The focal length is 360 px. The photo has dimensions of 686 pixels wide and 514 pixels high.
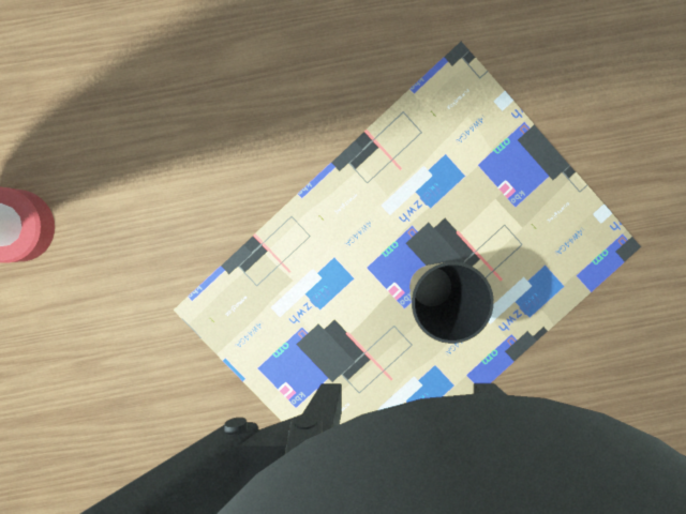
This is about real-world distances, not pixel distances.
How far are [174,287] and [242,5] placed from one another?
35.6 centimetres

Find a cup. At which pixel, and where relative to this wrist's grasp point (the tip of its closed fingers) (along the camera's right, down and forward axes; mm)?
[450,301], offset (113, 12, 322)

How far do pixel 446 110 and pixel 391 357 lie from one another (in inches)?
12.44

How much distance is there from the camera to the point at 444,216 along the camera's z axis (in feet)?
1.447

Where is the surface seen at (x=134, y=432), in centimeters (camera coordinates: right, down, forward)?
(-26.5, 22.5, 48.7)

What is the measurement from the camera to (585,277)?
432 millimetres

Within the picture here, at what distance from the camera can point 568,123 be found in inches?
16.78

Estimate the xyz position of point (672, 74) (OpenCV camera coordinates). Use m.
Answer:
(0.411, -0.228, 0.414)

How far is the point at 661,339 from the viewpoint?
0.432m

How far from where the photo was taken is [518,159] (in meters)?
0.430

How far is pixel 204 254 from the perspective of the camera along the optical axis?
0.468 metres

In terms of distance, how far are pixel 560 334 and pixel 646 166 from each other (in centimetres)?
23.9

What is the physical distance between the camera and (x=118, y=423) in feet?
1.602

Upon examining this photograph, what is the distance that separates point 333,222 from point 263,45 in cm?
23.1

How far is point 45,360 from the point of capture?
490 millimetres
